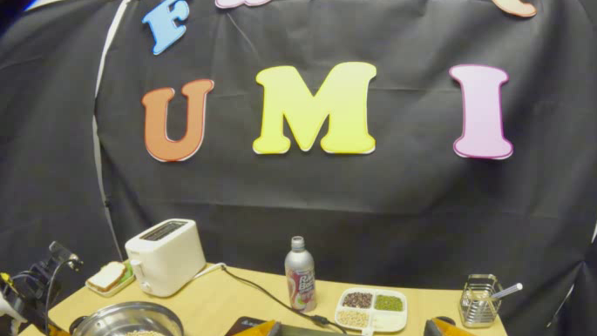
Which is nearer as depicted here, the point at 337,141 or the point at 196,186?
the point at 337,141

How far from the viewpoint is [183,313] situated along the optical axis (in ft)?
1.86

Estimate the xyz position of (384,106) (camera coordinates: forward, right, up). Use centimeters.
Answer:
(70.8, 21.8, 19.1)

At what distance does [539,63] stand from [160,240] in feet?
3.88

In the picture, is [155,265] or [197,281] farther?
[197,281]

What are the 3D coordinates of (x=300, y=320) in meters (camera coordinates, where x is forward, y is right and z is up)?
(0.537, -0.009, -0.376)

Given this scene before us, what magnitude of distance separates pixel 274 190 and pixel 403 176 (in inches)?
14.08

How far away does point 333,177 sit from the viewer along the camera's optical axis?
2.474 feet

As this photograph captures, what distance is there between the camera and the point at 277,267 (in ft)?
2.70

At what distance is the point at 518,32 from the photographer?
0.56m

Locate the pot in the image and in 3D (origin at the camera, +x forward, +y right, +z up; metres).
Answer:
(127, 325), at (0.438, -0.401, -0.350)

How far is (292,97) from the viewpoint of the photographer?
2.572 feet

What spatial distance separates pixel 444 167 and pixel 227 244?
2.311ft

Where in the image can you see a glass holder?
(482,299)

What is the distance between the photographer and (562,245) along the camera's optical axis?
534mm

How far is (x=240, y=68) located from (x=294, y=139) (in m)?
0.33

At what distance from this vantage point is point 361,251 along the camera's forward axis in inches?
29.31

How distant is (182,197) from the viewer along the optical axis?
2.995ft
